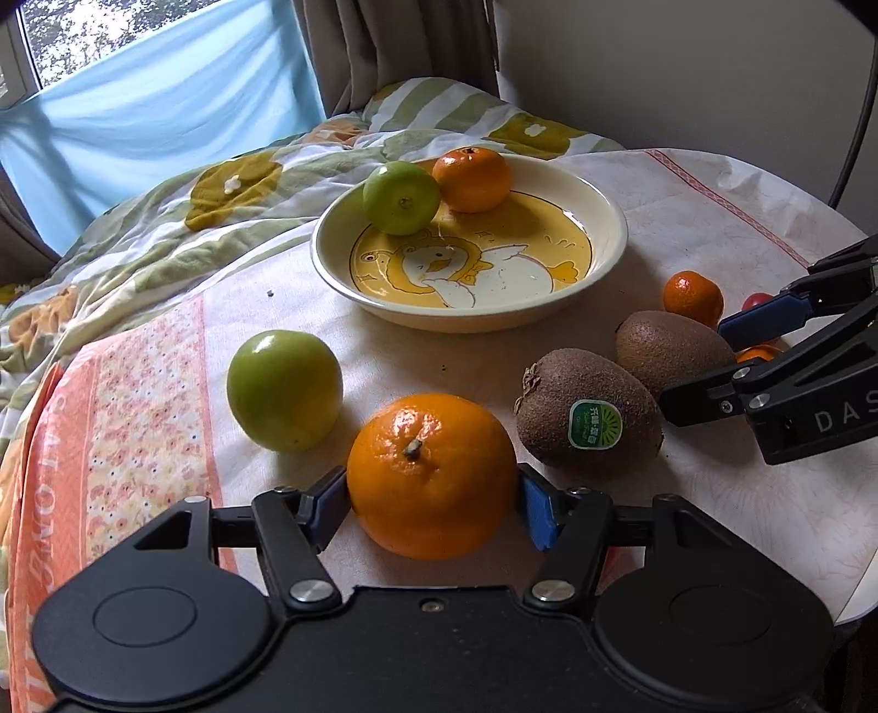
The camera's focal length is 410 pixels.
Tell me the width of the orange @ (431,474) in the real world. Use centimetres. 5.5 centimetres
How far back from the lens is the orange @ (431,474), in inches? 4.6 inches
